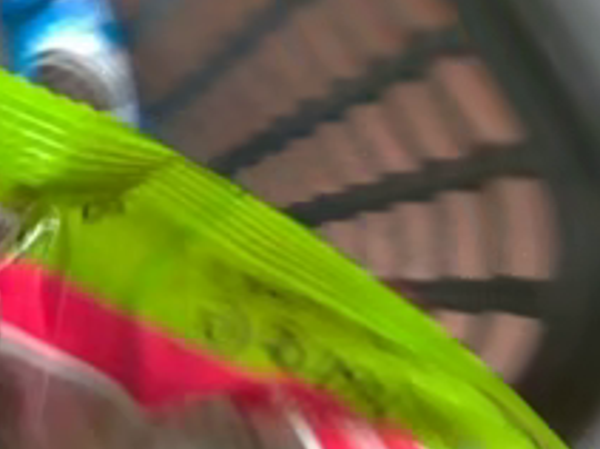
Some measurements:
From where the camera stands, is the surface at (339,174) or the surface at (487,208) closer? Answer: the surface at (487,208)
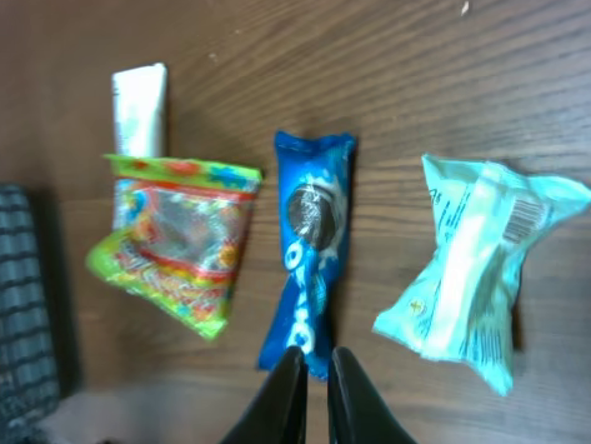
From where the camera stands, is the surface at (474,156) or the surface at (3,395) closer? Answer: the surface at (474,156)
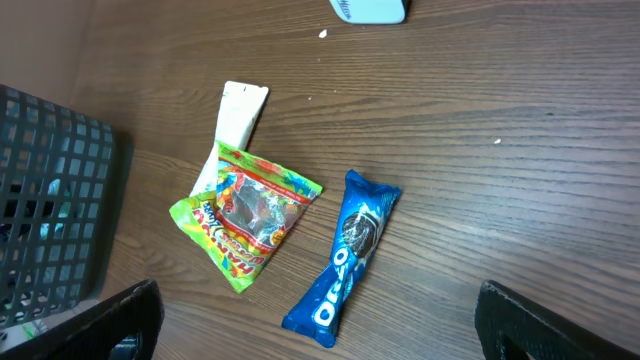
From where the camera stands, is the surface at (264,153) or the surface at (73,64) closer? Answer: the surface at (264,153)
